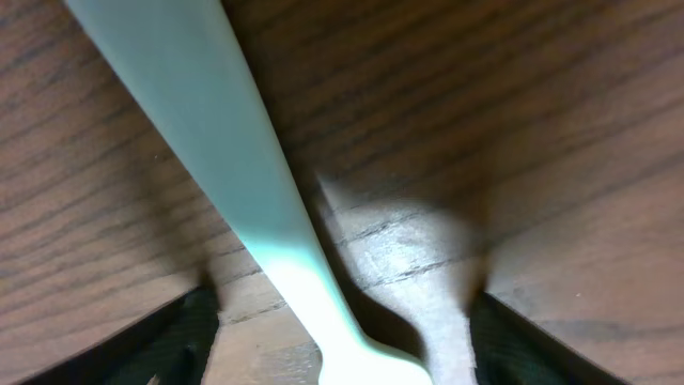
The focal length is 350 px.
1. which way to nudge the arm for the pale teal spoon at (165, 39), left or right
That's left.
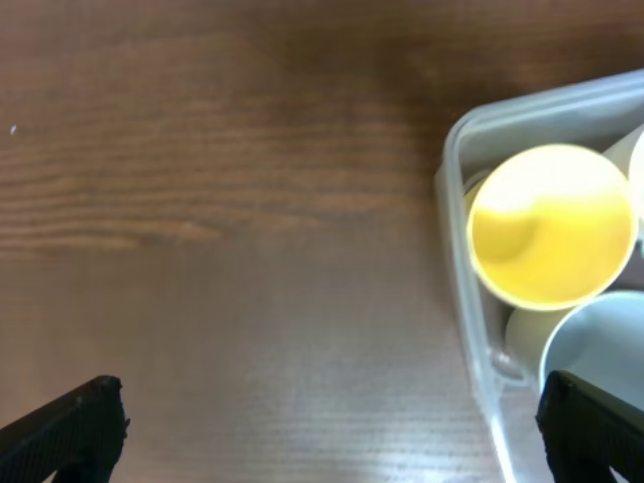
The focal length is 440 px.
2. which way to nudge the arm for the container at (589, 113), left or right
That's right.
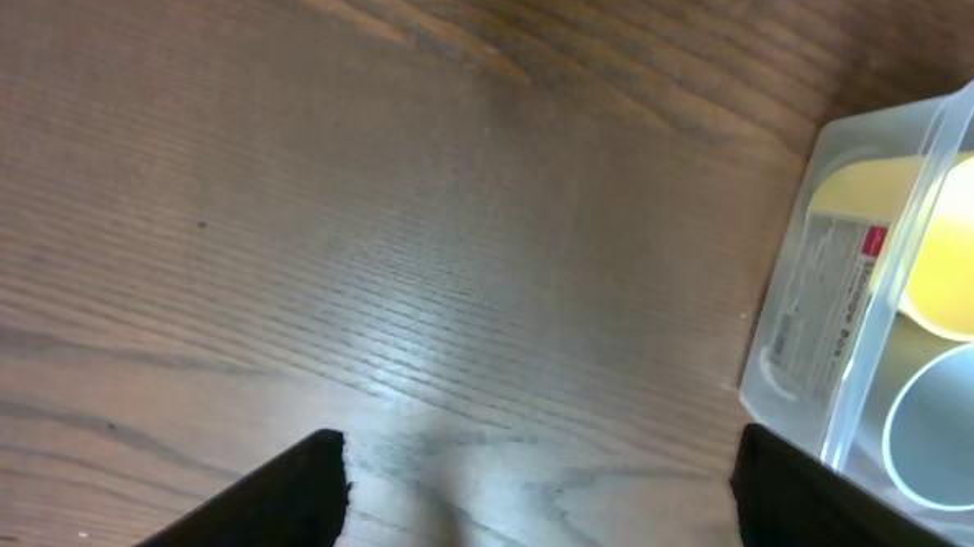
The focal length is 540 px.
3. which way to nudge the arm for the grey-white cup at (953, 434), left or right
That's right.
